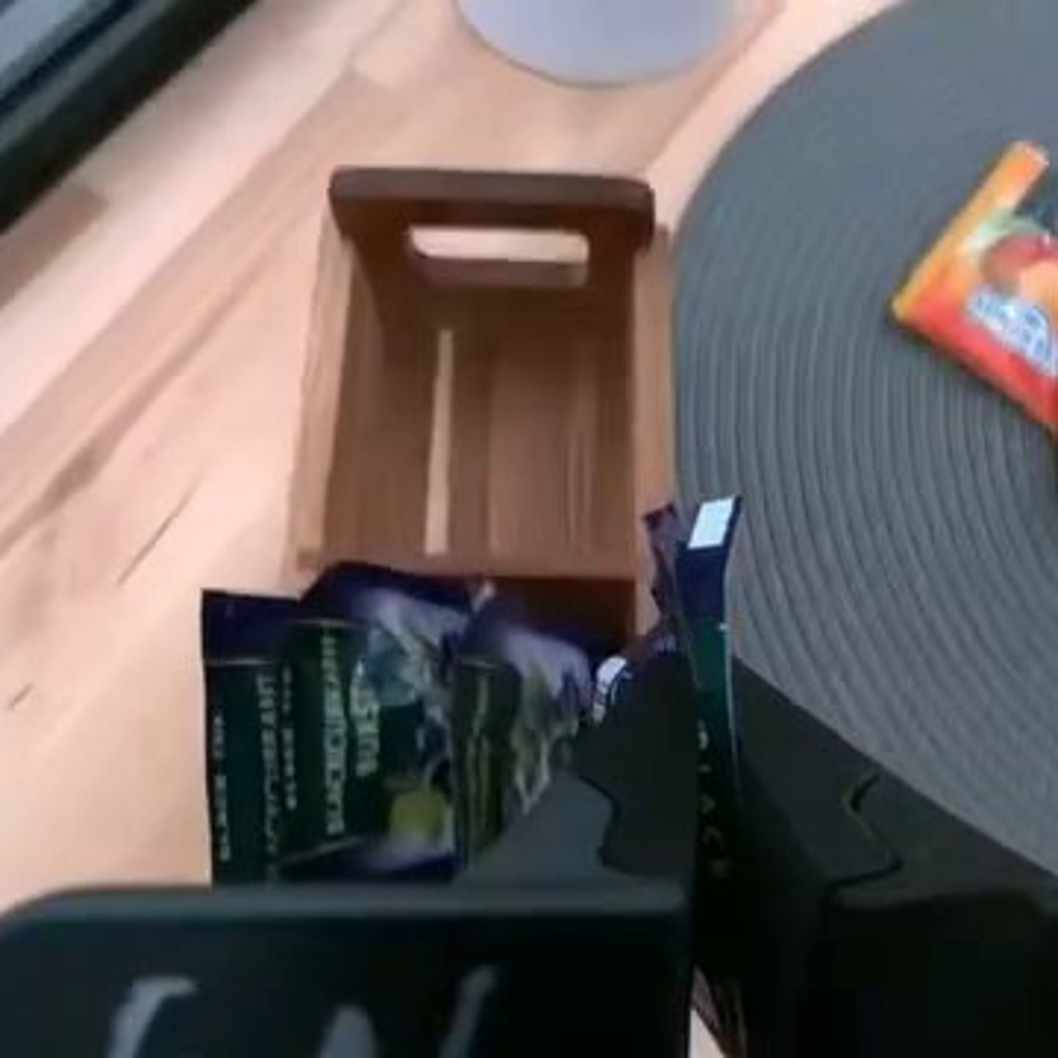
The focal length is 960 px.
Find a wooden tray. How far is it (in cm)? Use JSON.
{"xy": [489, 421], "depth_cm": 24.7}
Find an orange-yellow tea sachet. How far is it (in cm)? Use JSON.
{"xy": [1035, 224], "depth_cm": 28.1}
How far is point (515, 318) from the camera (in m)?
0.242
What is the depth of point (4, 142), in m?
0.251
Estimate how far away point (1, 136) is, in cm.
25.2
